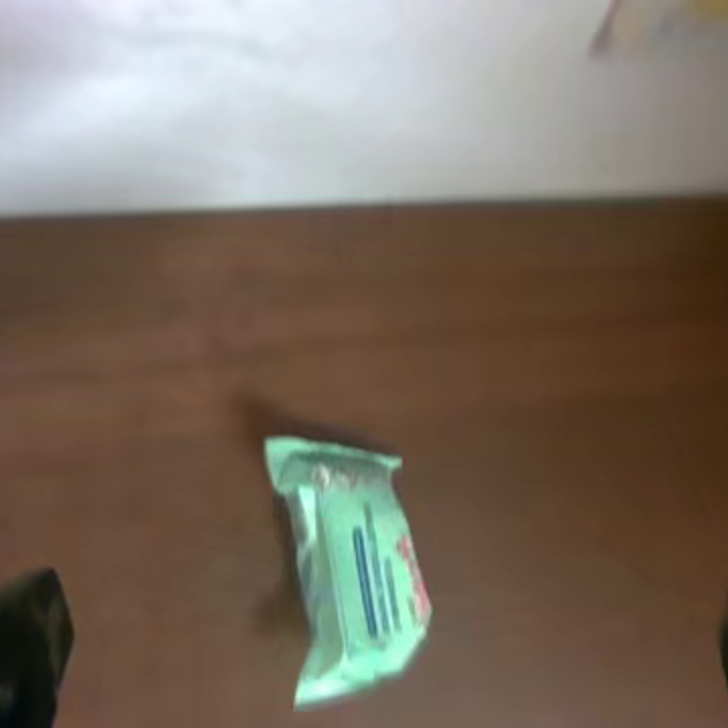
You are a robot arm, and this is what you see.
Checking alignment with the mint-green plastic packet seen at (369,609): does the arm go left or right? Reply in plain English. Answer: To bring the tool in line with the mint-green plastic packet seen at (369,609), nudge it left.
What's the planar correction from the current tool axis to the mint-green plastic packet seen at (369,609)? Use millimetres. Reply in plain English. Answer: To line the gripper up with the mint-green plastic packet seen at (369,609) in its own frame, it should move 14 millimetres left and 163 millimetres down.
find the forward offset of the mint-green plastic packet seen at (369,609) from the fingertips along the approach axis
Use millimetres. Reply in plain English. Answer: The fingertips would come level with the mint-green plastic packet seen at (369,609) after a forward move of 160 millimetres.
